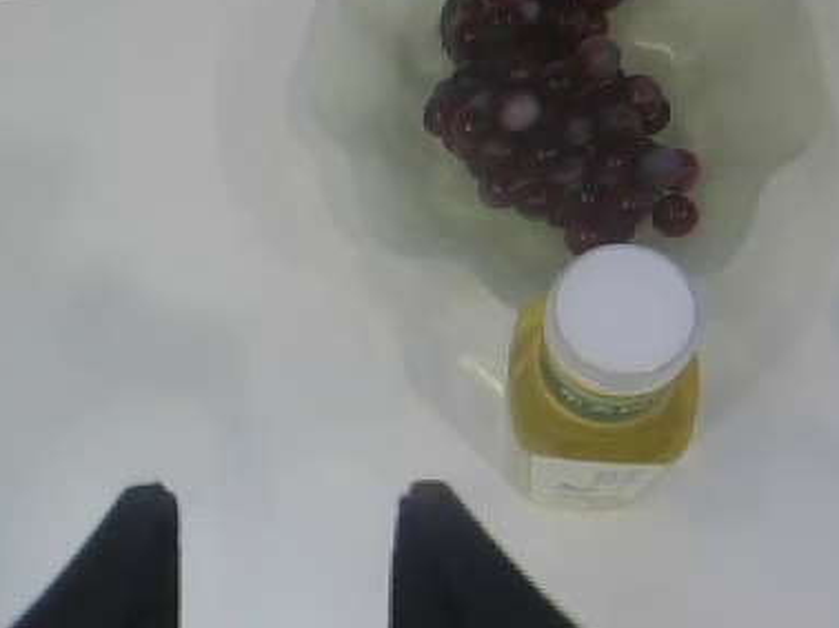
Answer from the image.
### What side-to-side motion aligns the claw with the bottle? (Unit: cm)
Right by 9.0 centimetres.

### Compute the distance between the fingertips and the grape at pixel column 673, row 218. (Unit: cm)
39.3 centimetres.

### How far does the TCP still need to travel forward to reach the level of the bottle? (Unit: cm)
17.0 centimetres.

